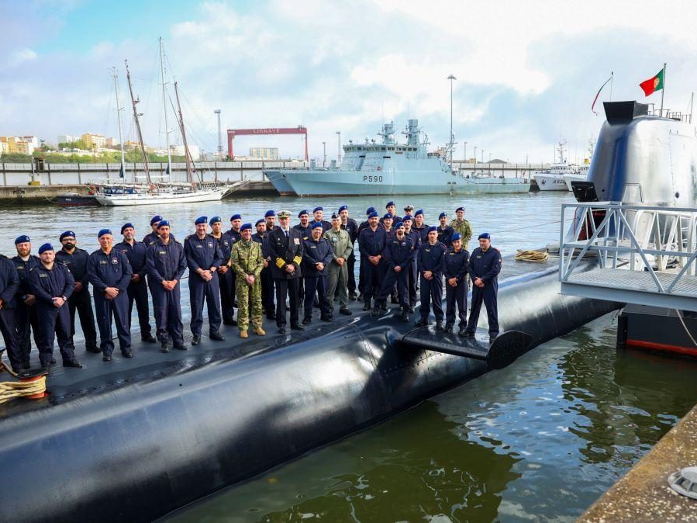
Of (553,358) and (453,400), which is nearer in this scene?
(453,400)

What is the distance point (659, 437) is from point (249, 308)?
597 centimetres

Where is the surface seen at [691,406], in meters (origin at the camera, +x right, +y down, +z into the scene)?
(5.26, 2.21, 9.25)

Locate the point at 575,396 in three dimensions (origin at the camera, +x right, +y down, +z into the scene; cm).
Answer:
(365, 217, 969)

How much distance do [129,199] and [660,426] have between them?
146 feet

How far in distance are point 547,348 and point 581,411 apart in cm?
310

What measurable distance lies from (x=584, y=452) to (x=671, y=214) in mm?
7818

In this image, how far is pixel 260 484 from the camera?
22.5ft

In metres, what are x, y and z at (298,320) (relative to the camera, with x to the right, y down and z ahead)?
(-0.73, 0.86, 8.88)

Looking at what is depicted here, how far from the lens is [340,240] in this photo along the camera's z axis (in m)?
9.68

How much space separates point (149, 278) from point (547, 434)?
576 centimetres

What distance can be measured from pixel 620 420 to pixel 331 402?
4.32m

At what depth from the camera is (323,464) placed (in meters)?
7.37

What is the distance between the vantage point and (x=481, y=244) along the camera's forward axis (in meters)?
8.59

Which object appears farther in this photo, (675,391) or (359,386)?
(675,391)

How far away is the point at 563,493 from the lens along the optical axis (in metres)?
6.88

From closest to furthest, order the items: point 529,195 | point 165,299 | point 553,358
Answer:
point 165,299 → point 553,358 → point 529,195

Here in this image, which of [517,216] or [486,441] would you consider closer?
[486,441]

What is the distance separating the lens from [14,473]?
5.31 m

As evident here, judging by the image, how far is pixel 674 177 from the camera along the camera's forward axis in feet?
46.5

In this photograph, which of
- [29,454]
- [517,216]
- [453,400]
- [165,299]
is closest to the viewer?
[29,454]

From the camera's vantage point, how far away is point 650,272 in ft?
27.8

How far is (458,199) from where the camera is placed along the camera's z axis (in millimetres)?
59712
